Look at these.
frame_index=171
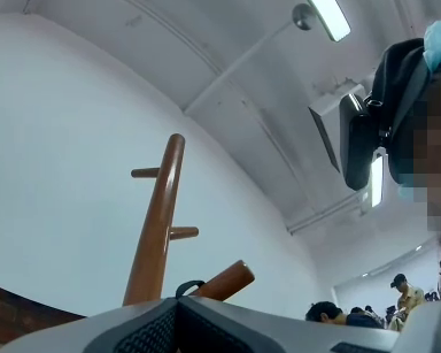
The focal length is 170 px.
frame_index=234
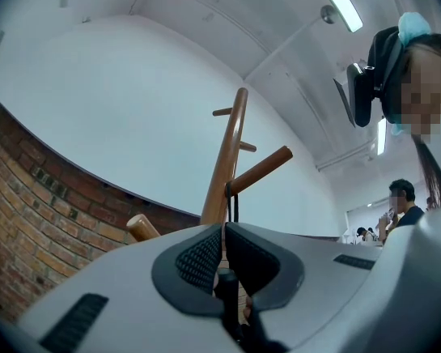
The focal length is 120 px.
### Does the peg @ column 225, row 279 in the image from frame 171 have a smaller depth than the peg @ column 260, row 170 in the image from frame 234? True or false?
true

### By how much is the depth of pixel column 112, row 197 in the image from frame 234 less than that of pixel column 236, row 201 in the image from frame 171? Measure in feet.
3.6

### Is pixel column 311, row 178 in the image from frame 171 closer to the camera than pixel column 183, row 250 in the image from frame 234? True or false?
false

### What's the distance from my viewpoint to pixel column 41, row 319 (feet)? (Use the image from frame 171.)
0.6

